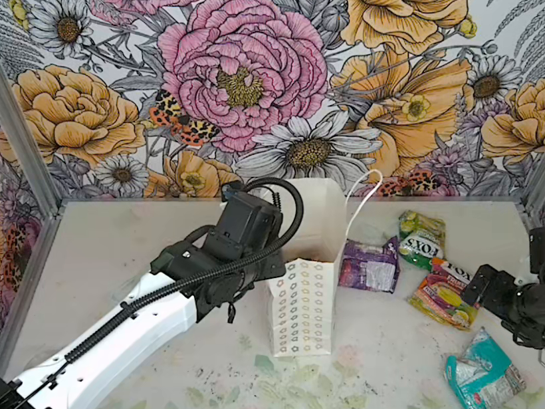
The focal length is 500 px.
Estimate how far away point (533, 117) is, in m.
1.10
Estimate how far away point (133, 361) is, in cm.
50.0
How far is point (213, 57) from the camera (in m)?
0.99
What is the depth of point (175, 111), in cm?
108.5
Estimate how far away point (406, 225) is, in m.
1.16
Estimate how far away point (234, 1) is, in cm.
91.5
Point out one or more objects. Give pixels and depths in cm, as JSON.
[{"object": "teal white snack packet", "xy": [484, 378], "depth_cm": 89.2}]
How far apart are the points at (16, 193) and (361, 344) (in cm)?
81.8
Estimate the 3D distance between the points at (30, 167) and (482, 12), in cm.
100.1
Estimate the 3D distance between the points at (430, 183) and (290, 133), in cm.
38.5
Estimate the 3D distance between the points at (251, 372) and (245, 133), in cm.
52.2
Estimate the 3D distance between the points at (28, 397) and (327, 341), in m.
0.60
